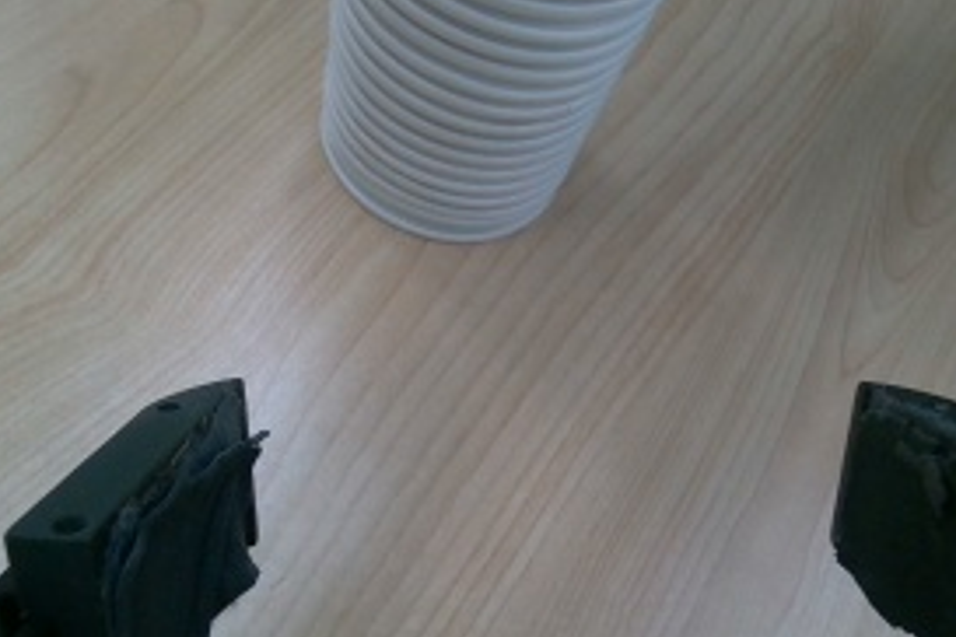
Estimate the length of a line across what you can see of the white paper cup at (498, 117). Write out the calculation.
Actual span ≈ 7.1 cm
Opposite edges: (323, 117), (597, 117)
Span in the image = 597 − 323 = 274 px
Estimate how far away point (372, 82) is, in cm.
17.4
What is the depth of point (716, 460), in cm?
20.5
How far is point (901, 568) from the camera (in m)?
0.074
